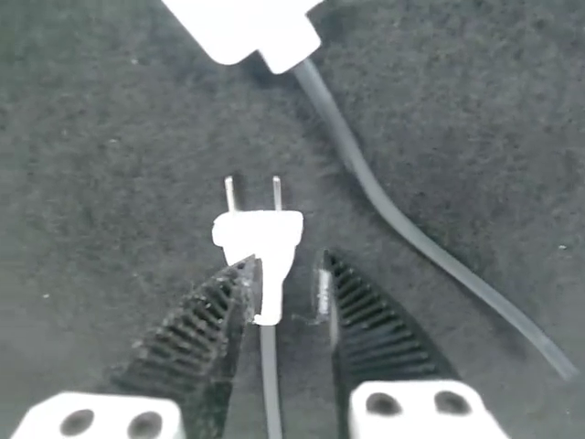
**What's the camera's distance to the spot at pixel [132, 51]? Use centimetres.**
9.7 centimetres

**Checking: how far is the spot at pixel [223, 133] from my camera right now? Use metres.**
0.106 metres

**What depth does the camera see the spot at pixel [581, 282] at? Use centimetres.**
13.4 centimetres

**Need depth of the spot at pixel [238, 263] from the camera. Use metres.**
0.116 metres

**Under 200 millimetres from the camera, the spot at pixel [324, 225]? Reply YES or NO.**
YES

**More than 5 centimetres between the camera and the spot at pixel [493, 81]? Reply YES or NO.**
YES

